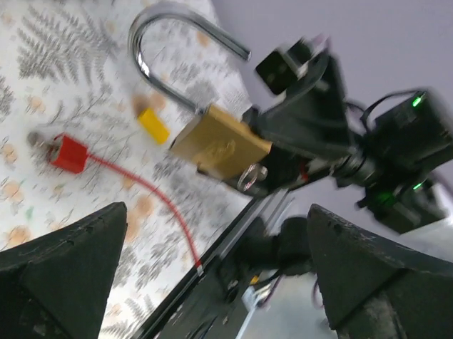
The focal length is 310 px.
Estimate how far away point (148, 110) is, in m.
0.431
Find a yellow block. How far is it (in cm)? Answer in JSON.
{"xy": [153, 124], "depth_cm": 43.2}
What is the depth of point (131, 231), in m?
0.370
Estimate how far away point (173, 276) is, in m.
0.408
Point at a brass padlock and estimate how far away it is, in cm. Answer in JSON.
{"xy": [215, 143], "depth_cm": 21.3}
